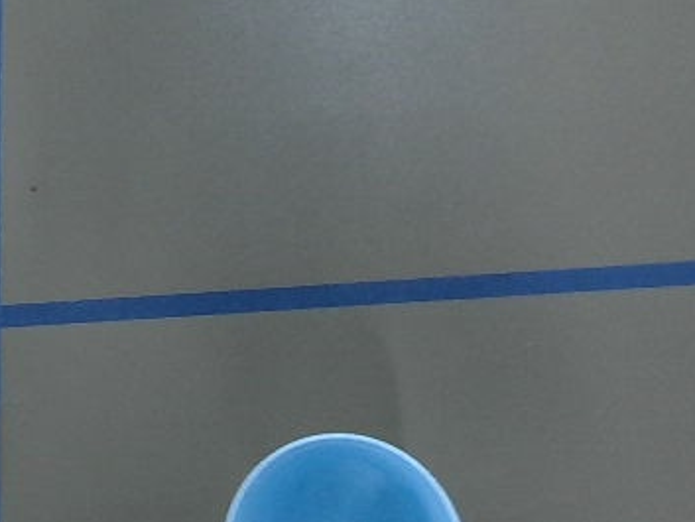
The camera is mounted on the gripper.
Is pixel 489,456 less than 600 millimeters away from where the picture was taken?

Yes

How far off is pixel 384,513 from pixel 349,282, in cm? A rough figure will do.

9 centimeters

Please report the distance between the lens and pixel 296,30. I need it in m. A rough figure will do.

0.41 meters

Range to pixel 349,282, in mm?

394 millimeters

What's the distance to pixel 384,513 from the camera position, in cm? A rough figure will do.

36 centimeters

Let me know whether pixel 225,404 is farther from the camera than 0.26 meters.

Yes

